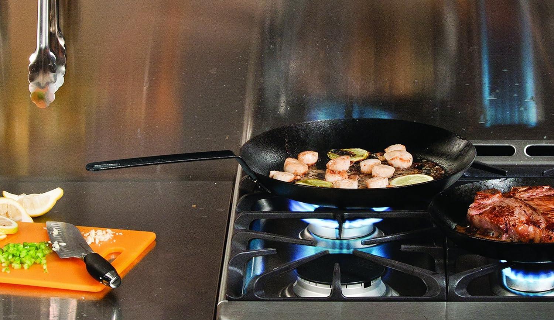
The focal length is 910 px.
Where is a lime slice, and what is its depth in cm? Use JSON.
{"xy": [410, 180], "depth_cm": 119.7}
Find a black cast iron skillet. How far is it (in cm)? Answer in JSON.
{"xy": [332, 138], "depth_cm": 132.5}
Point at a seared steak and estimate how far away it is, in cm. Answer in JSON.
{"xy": [506, 217], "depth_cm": 104.1}
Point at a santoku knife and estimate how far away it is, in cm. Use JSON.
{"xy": [81, 252], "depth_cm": 106.5}
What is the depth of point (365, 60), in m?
1.312
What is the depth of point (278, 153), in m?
1.307
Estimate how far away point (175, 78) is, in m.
1.325
